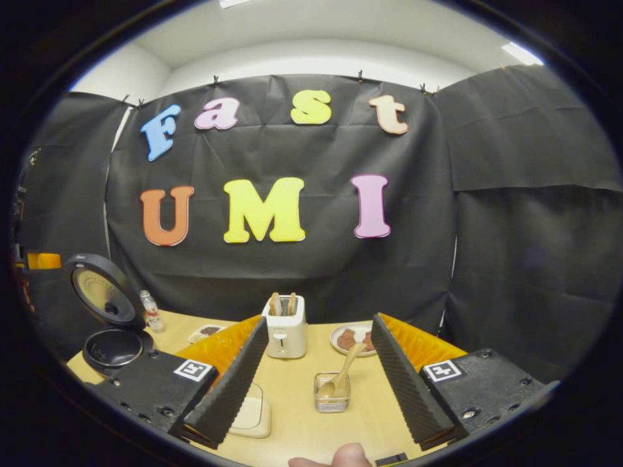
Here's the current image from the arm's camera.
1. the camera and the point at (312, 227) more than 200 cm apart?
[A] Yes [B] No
B
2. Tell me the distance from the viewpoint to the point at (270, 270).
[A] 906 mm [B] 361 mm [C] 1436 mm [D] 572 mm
A
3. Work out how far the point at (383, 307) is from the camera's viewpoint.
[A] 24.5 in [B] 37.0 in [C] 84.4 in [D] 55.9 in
B
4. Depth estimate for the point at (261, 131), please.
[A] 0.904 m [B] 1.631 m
A
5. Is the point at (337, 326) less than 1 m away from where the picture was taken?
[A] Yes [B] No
A
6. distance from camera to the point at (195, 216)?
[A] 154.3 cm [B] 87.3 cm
B
